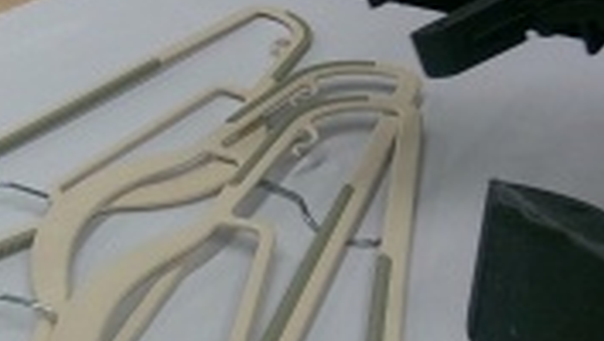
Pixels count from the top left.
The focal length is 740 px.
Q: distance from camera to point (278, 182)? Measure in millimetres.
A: Roughly 380 mm
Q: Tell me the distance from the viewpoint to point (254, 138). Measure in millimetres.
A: Roughly 412 mm
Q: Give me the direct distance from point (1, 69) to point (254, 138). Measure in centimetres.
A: Roughly 18.6 cm
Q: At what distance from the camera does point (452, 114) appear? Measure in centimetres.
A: Roughly 45.6 cm
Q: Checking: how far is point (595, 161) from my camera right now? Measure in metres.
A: Roughly 0.425 m
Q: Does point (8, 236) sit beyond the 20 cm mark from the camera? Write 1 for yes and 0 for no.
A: 1
